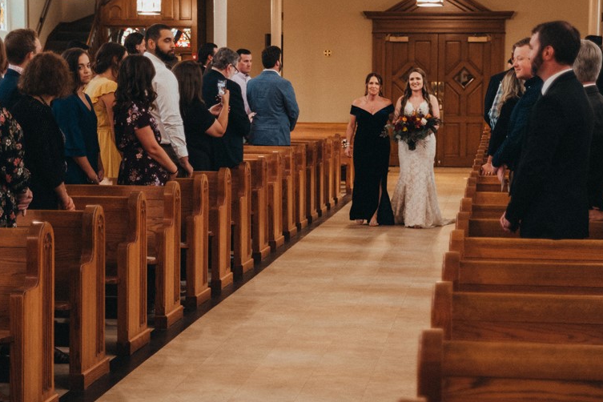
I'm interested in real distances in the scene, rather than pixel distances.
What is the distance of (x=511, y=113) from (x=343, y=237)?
3518 millimetres

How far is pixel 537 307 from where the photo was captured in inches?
103

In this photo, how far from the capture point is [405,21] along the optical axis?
16836 millimetres

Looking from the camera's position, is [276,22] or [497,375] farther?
[276,22]

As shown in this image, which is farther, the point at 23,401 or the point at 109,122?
the point at 109,122

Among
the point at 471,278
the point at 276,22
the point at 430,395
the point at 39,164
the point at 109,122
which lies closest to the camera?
the point at 430,395

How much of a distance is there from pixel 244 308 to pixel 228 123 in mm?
1832

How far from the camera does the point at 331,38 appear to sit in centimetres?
1710

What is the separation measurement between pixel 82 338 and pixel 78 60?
245 centimetres

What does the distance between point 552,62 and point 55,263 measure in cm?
233

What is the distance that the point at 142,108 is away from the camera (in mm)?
5674

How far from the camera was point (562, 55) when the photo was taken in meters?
3.57

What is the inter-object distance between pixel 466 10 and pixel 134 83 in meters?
11.9

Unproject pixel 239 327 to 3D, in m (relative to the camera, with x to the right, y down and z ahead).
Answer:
(-0.35, 0.72, 5.49)

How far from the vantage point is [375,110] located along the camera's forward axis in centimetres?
941

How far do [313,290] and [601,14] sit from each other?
12.2m

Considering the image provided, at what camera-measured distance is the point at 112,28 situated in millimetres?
17745

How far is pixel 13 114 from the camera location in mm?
4519

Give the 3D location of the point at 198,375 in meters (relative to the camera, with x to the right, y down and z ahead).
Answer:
(-0.48, 0.82, 4.56)

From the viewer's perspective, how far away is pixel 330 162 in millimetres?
11121

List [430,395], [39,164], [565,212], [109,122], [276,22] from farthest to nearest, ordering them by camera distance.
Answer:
[276,22] → [109,122] → [39,164] → [565,212] → [430,395]

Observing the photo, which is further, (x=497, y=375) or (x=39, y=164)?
(x=39, y=164)

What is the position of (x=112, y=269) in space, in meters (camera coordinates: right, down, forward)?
(-1.00, 0.36, 5.13)
